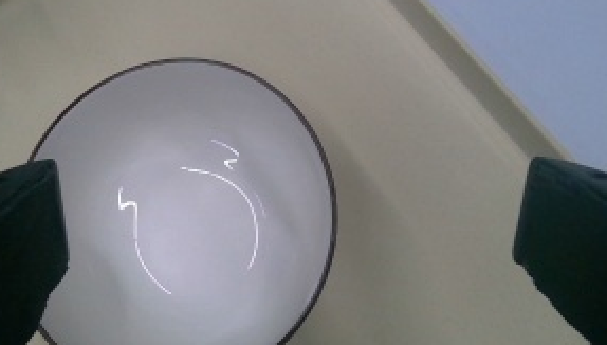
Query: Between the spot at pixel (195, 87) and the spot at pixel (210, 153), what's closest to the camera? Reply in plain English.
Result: Pretty sure it's the spot at pixel (195, 87).
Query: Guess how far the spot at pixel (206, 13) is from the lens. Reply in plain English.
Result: Its depth is about 25.1 cm.
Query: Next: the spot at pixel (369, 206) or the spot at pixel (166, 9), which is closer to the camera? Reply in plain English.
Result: Pretty sure it's the spot at pixel (369, 206).
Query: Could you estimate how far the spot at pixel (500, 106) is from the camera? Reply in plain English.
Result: Looks like 22.2 cm.
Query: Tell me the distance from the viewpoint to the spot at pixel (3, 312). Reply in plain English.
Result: Around 6.2 cm.
